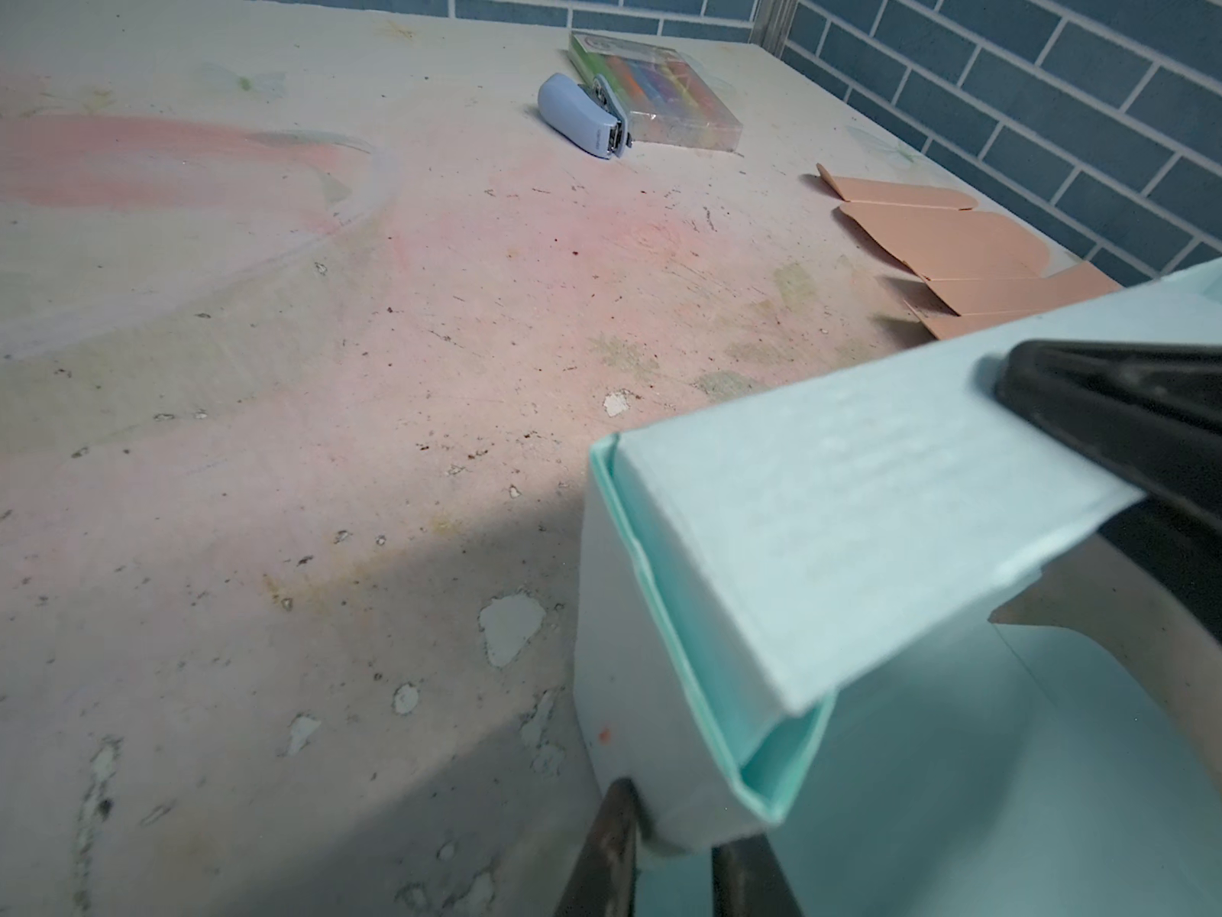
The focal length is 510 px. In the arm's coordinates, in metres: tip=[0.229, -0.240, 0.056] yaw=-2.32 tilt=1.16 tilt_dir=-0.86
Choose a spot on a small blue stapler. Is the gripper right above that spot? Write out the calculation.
Small blue stapler: at (580, 109)
Going straight down, the gripper lands at: (666, 799)
Offset right in the picture ≈ -0.052 m
Offset up in the picture ≈ 0.380 m
Picture right, in the arm's axes = (cos(yaw), sin(yaw)) = (cos(-2.32), sin(-2.32)) = (-0.681, -0.732)
Picture up, in the arm's axes = (-sin(yaw), cos(yaw)) = (0.732, -0.681)
Move = offset right × picture right + offset up × picture up = -0.052 × (-0.681, -0.732) + 0.380 × (0.732, -0.681) = (0.314, -0.221) m
Target = tip + move = (0.229, -0.240) + (0.314, -0.221) = (0.543, -0.461) m
Length of the move = √(0.314² + (-0.221)²) = 0.384 m
Lined up (within 0.02 m)? 0.384 ≥ 0.02, so no
